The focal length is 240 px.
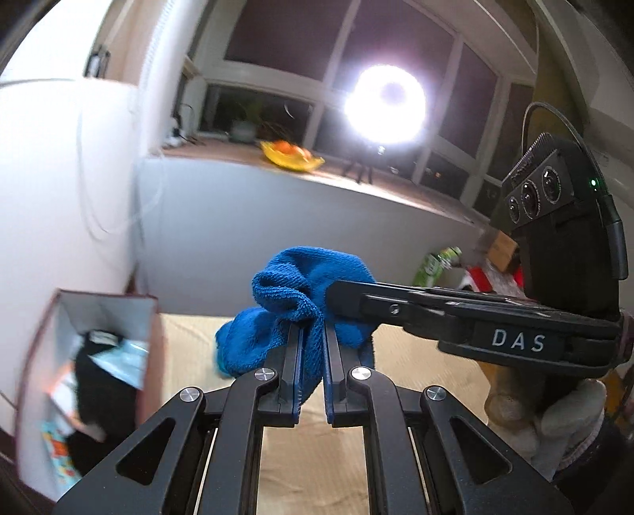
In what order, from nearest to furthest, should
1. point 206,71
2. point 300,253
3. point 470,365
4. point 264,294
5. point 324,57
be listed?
point 264,294 → point 300,253 → point 470,365 → point 206,71 → point 324,57

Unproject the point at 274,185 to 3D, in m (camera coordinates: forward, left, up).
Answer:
(0.669, 0.110, 0.221)

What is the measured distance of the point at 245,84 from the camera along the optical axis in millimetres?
1013

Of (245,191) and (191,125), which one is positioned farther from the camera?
(191,125)

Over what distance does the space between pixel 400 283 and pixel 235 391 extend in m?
1.099

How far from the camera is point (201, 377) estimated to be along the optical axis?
0.307 metres

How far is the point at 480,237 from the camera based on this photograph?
3.561 ft

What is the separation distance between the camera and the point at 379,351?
450mm

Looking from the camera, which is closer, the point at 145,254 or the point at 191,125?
the point at 145,254

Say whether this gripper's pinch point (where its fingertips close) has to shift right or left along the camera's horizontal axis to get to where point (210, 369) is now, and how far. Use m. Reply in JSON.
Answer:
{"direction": "left", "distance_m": 0.156}

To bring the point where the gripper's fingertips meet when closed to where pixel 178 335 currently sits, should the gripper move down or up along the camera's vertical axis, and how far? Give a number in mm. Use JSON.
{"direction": "down", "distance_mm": 88}

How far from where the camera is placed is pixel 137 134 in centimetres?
43.9

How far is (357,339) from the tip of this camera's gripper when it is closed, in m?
0.027

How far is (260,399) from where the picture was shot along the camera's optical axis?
6.9 cm

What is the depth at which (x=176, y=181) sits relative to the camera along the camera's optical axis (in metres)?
0.569

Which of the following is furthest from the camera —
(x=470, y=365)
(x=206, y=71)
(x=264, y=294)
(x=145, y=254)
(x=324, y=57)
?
(x=324, y=57)

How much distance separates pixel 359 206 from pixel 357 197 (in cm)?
3.6

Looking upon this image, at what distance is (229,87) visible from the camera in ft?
3.316

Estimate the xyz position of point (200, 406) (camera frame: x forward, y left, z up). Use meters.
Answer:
(0.062, 0.036, -0.045)

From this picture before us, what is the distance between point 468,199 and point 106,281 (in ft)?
8.350

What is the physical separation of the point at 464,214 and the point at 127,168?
1.608m

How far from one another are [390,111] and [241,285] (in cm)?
82.5

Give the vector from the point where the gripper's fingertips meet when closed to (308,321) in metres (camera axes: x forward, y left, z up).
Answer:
(-0.011, 0.002, 0.006)

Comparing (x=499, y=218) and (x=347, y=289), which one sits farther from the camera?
(x=499, y=218)

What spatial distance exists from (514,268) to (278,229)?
119.7 cm

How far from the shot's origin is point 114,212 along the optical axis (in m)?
0.421

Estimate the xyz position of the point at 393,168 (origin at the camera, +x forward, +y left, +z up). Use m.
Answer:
(1.606, -0.585, 0.684)
